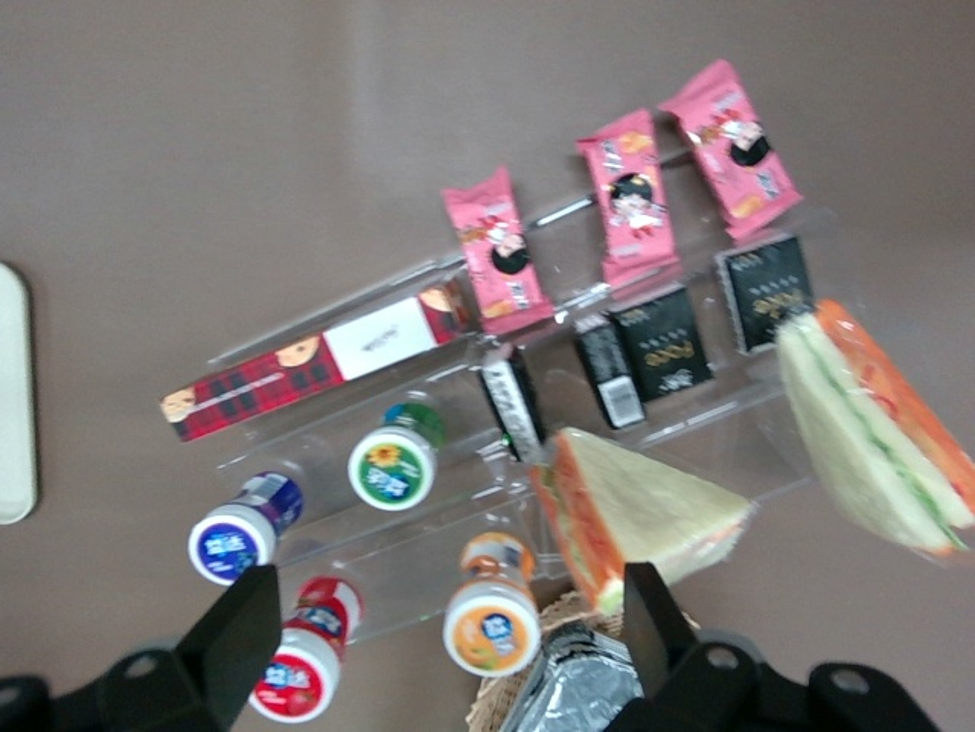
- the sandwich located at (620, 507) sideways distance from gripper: 3.2 in to the right.
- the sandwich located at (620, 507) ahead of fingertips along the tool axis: 6.8 in.
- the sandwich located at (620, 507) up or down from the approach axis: Down.
